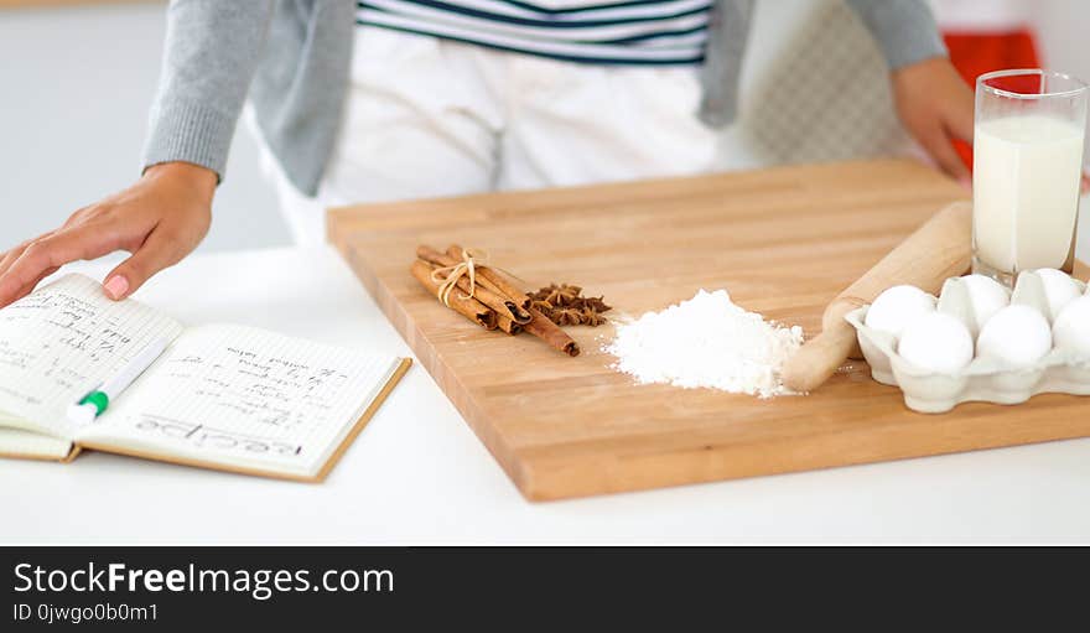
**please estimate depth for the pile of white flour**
Looks like 1.15 metres.

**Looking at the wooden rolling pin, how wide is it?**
Around 0.04 metres across.

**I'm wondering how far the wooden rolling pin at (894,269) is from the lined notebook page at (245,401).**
They're about 0.41 metres apart.

